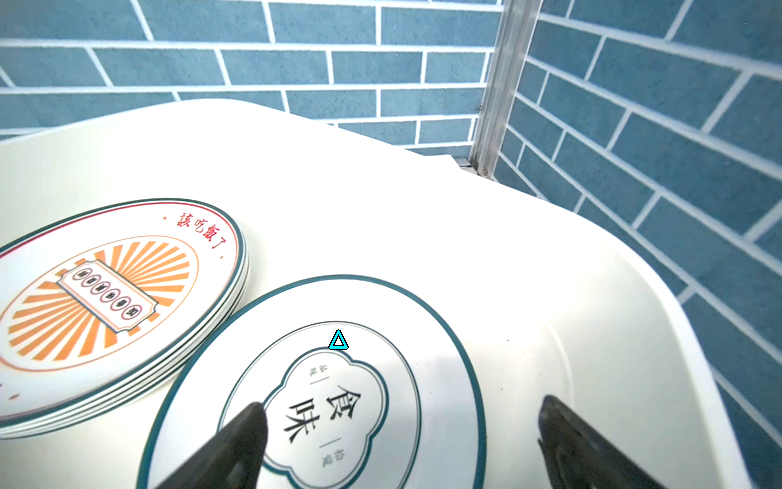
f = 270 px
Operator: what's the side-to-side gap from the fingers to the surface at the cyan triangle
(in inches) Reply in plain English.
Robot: The lateral shift required before the jaws line up with the surface at the cyan triangle is 1.7 inches to the left.
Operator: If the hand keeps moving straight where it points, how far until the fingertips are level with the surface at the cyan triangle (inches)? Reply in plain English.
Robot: Only counting the approach direction, the surface at the cyan triangle is forward of the fingertip plane by 3.7 inches.
